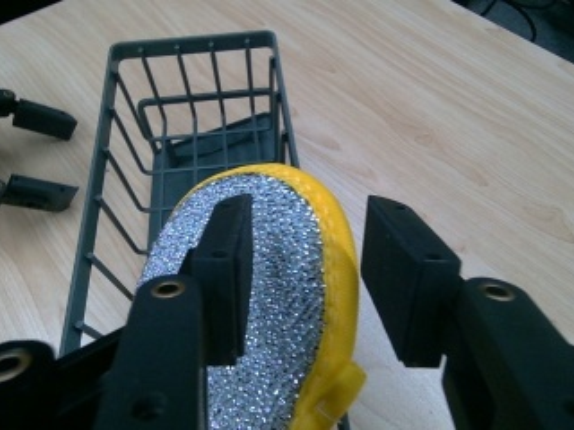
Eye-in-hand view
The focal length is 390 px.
Q1. Is pixel <537, 237> or is pixel <354, 137> the farther one from the camera?
A1. pixel <354, 137>

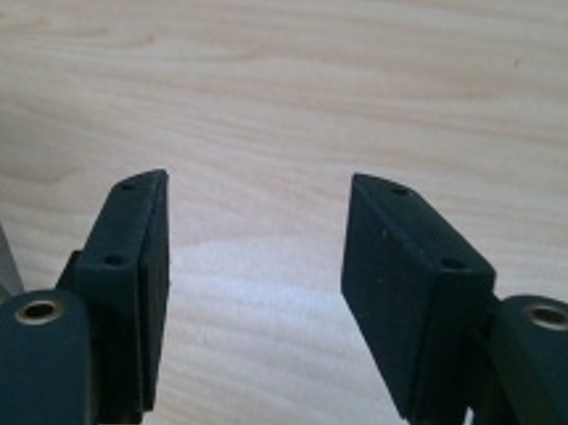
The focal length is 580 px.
Q2. Is pixel <143, 352> or is pixel <326, 215> the farther one from the camera?
A2. pixel <326, 215>

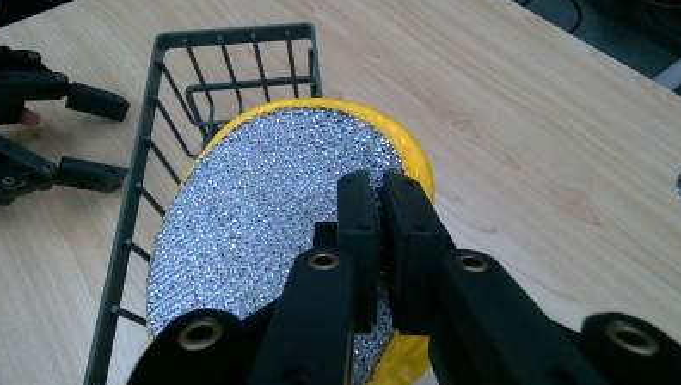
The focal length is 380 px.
Q3. Is pixel <492, 196> or is the basket near <220, 38> the farther one from the camera?
A3. pixel <492, 196>

